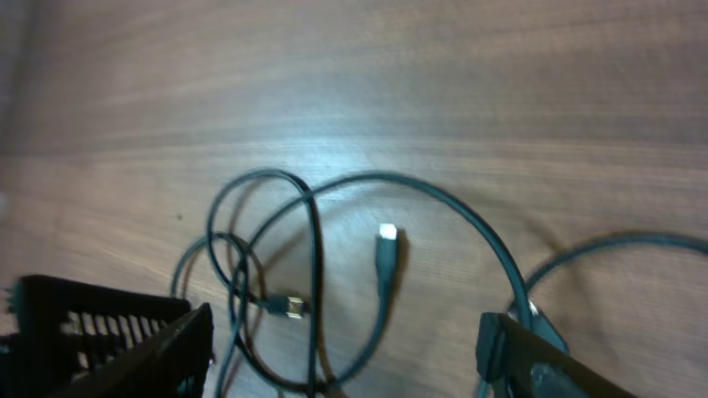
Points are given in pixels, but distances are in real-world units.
* **Euclidean the point at <363, 238>–the point at <121, 65>:** 39.3 centimetres
* **the point at <121, 65> depth value:** 43.5 centimetres
* **the point at <363, 238> range from camera:** 24.8 centimetres
* **the point at <120, 170> distance to camera:** 40.4 centimetres
